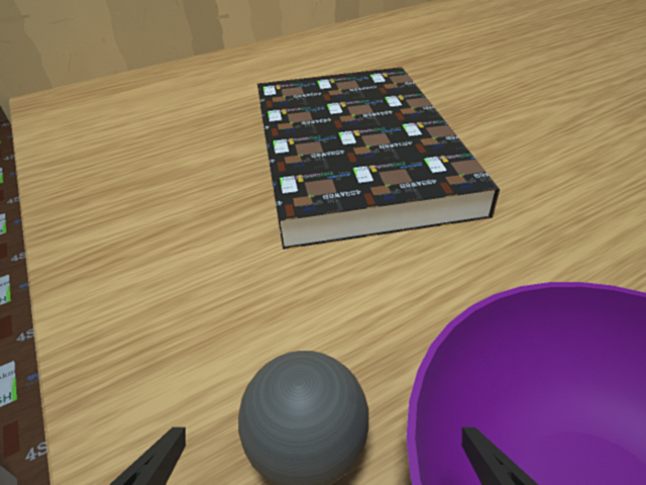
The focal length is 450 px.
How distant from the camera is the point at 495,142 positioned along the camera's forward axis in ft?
1.303

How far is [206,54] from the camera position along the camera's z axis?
0.593 m

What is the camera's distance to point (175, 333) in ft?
0.851

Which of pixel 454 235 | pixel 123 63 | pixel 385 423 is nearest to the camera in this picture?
pixel 385 423

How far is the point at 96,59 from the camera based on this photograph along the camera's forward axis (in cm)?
53.6

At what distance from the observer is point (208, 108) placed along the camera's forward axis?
473mm

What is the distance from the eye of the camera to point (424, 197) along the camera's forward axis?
0.301 m

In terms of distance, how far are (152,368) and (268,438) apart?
105 mm

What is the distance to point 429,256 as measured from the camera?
29.7cm

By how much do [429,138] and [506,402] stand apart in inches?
8.44

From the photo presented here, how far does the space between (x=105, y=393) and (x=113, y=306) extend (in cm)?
6.0

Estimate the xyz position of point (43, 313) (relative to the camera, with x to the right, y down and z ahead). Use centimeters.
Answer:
(-17.0, 4.3, 27.5)

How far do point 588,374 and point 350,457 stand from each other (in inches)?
4.85

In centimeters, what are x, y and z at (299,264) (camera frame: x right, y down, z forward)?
(-1.6, 1.4, 29.7)

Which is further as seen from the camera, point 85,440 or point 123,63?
point 123,63

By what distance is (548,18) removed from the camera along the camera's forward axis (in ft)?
2.085

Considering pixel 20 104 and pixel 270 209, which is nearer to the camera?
pixel 270 209
